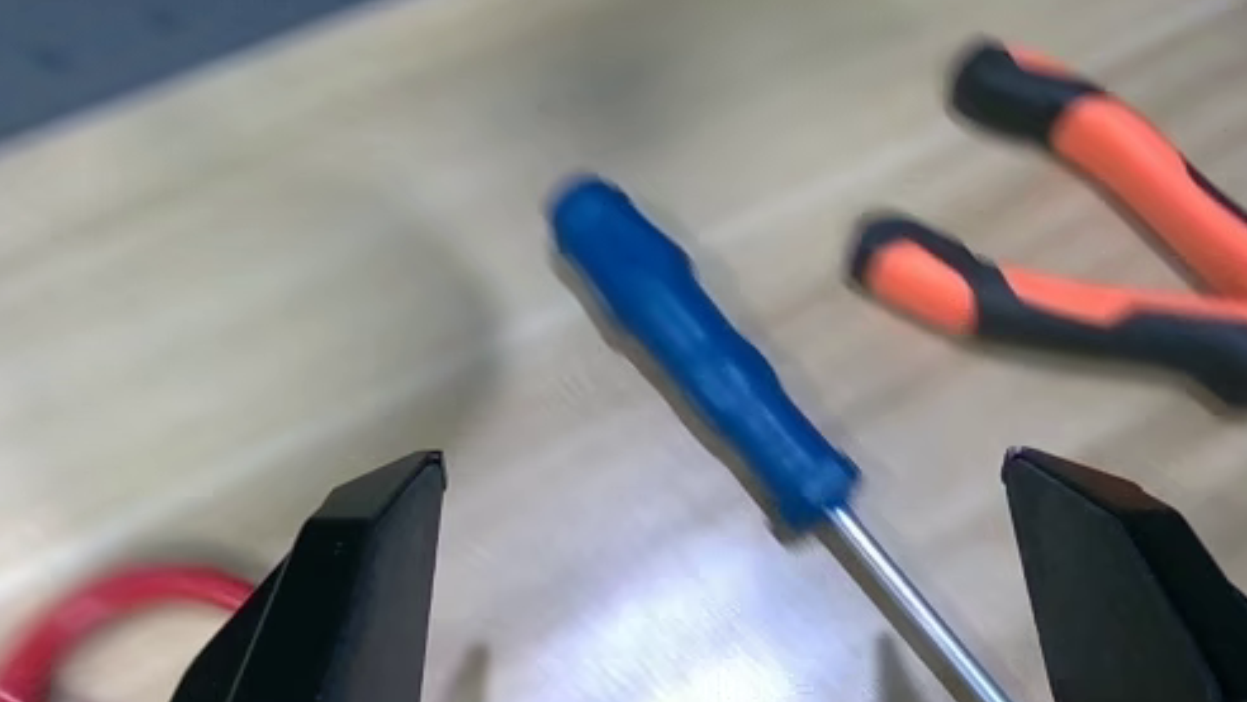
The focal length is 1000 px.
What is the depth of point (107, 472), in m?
0.194
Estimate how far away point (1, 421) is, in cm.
19.7
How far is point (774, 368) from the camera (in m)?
0.198
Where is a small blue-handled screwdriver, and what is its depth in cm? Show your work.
Position in the image: (629, 264)
Edges: (792, 529), (858, 473)
Apparent size = sqrt((858 - 792)^2 + (529 - 473)^2) = 87 px
True size: about 1.6 cm
Depth = focal length * true size / apparent size = 1000 * 1.6 / 87 = 18.4 cm
